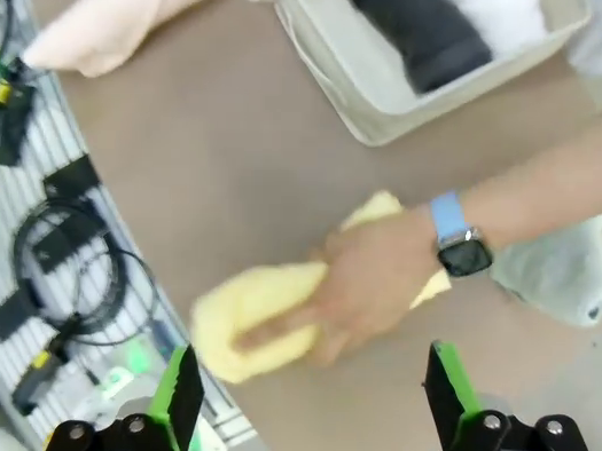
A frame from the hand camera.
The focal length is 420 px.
Estimate how far from the lens pixel x=408, y=406 is. I need it in inches.
18.1in.
Give me the depth of pixel x=43, y=401. I need it in inches.
24.1in.
Please determine whether the yellow towel near x=255, y=314 is closer to the camera than pixel x=466, y=129.
Yes.
